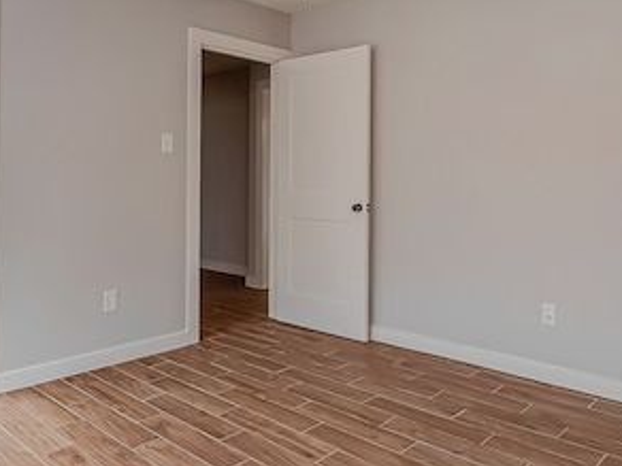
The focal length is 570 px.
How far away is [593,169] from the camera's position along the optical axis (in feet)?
10.5

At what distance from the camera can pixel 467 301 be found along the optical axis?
374cm

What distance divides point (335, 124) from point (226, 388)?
2.01 meters

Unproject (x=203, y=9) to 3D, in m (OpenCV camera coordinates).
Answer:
(-0.76, -1.57, 3.76)

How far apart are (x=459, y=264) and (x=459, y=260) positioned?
0.09ft

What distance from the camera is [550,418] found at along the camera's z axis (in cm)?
296

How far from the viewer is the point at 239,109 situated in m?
6.41

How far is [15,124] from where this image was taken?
2.86 metres

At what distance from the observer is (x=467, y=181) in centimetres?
367

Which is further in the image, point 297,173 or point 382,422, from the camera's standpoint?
point 297,173

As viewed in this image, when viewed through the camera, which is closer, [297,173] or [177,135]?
[177,135]

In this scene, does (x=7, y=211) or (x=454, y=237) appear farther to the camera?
(x=454, y=237)

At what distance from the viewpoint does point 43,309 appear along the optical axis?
3.10m

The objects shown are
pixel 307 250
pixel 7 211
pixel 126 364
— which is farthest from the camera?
pixel 307 250

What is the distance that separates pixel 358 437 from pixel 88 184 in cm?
202

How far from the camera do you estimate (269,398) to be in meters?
3.02

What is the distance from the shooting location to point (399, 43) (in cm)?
389

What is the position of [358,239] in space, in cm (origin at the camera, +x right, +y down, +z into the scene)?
(32, 2, 406)

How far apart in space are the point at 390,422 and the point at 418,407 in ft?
0.82

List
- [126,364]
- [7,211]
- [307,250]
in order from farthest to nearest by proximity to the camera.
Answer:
[307,250] > [126,364] > [7,211]

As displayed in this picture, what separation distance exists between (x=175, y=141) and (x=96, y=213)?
0.74 m

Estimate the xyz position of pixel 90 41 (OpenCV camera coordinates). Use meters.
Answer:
(-1.31, -1.14, 3.15)

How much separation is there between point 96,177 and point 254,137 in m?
2.98
